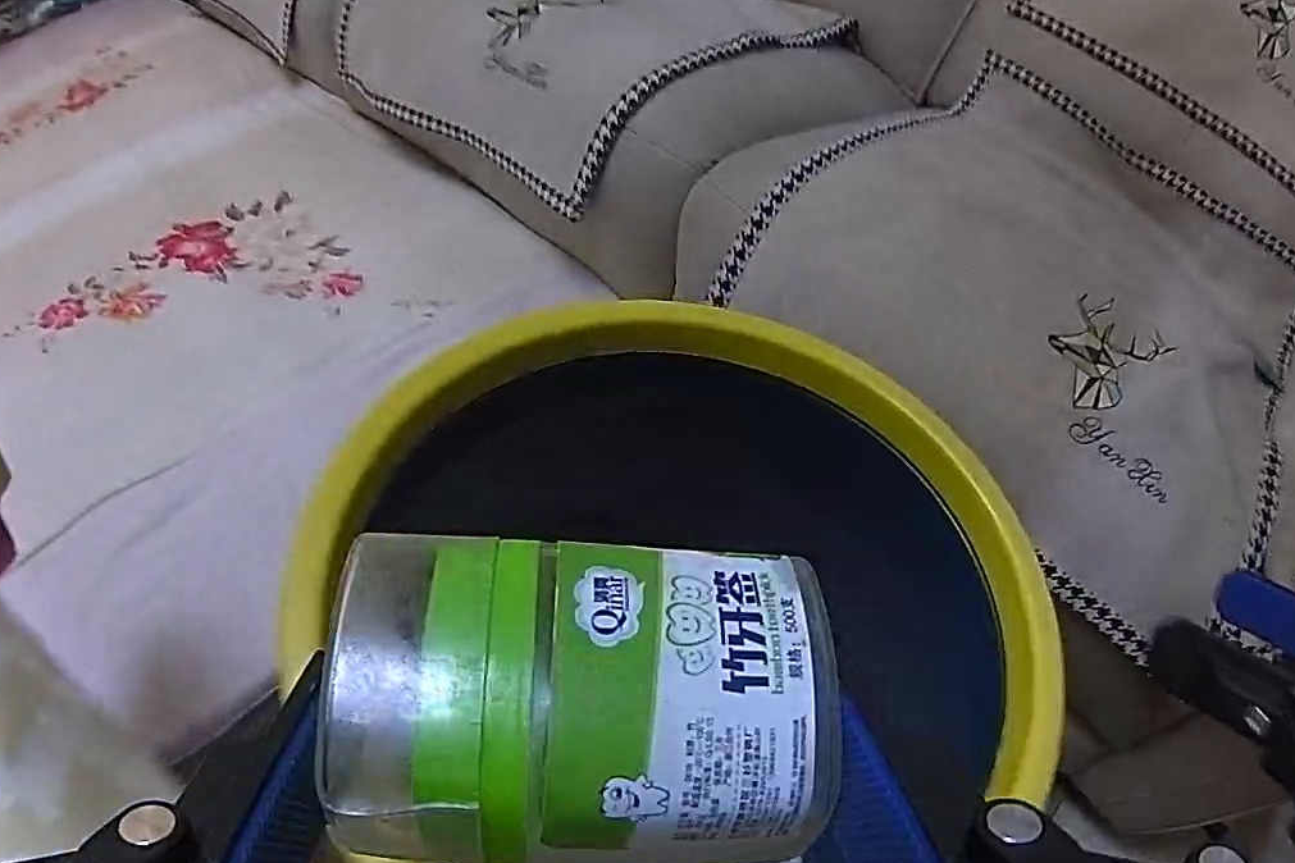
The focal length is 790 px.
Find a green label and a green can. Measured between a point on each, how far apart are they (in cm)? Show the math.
Green label: at (607, 590), depth ≈ 10.4 cm
Green can: at (521, 706), depth ≈ 9.2 cm
Offset across the image ≈ 1.6 cm
Depth offset = 10.4 - 9.2 = 1.2 cm
Total distance = sqrt(offset across the image^2 + depth offset^2) = sqrt(1.6^2 + 1.2^2) = 2.0 cm
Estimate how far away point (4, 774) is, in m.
0.121
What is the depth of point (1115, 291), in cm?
66.3
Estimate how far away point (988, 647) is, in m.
0.234
